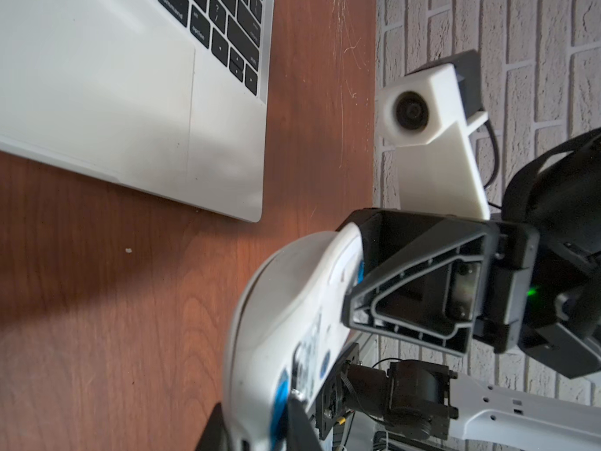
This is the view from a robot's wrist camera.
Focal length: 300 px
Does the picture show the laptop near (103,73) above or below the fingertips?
above
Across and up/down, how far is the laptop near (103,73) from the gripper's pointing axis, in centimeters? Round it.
7 centimeters to the left and 9 centimeters up
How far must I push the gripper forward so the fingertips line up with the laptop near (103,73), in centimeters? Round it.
8 centimeters
